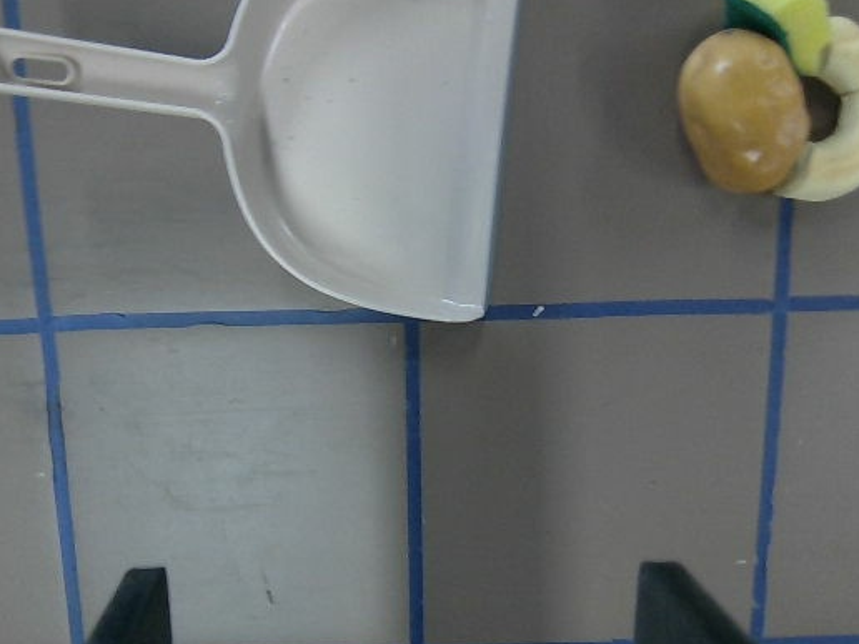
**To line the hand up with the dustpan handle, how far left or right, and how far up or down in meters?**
left: 0.154, then up: 0.146

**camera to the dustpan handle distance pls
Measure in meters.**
0.404

